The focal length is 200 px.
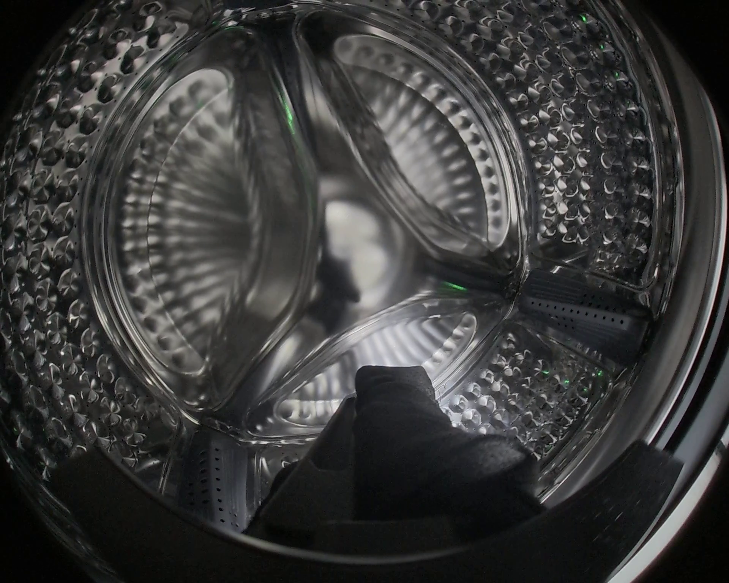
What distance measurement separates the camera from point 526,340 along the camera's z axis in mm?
225

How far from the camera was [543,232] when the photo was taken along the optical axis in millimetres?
200

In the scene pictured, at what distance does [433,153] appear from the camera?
0.524ft

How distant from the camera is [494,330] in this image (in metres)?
0.27

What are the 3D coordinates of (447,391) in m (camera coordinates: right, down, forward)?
(0.128, 0.155, 0.270)

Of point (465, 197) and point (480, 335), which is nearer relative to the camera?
point (465, 197)

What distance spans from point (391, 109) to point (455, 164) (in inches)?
3.39

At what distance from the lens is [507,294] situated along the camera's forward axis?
0.26 m

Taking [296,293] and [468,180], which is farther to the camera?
[468,180]

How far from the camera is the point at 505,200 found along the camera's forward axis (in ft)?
0.71

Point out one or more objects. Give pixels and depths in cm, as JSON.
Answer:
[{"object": "drum", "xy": [229, 227], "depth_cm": 12.4}]

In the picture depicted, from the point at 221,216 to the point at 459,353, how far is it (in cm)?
33.3

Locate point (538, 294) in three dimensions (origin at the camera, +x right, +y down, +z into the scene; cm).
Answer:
(21.3, 0.5, 19.2)

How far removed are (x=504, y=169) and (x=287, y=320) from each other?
308 mm

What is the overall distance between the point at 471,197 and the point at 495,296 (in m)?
0.14

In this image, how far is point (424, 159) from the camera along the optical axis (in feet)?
0.51

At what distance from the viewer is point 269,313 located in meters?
0.15

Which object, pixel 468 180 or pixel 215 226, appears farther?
pixel 468 180
